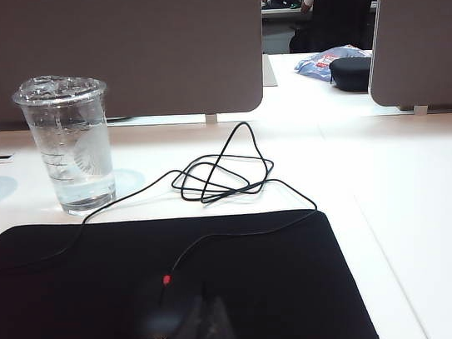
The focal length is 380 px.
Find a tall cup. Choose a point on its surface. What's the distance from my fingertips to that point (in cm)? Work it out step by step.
Where the fingertips would meet: at (209, 314), depth: about 9.6 cm
Tall cup: at (67, 142), depth: about 41.4 cm
Ahead = object depth - fingertip depth = 41.4 - 9.6 = 31.8 cm
Right of the fingertips: about -18.4 cm
Down from the fingertips: about -6.4 cm
Distance = sqrt(ahead^2 + right^2 + down^2) = sqrt(31.8^2 + (-18.4)^2 + (-6.4)^2) = 37.3 cm
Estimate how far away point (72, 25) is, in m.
0.65
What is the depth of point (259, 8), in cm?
64.2
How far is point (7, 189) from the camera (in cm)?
52.4
